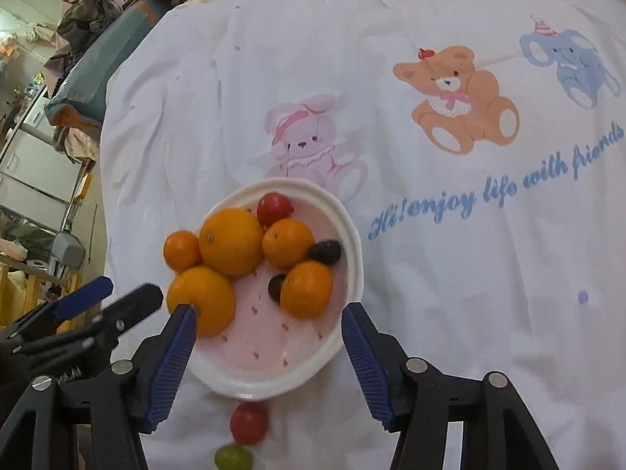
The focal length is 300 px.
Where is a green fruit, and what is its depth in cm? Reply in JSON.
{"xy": [234, 460], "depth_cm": 19.1}
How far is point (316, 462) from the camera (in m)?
0.174
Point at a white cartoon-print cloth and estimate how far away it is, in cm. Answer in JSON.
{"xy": [467, 83], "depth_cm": 20.4}
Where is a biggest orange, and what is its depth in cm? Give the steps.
Location: (231, 234)
Opposite edges: (229, 276), (232, 207)
Span in pixels = √((232 - 229)² + (276 - 207)²) = 69 px
Physical span ≈ 6.2 cm
Depth = focal length · physical span / span in pixels = 300 · 6.2 / 69 = 27.0 cm
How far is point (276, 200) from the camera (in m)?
0.260
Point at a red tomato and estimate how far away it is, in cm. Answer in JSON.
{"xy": [250, 421], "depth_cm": 20.1}
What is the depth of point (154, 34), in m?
0.521
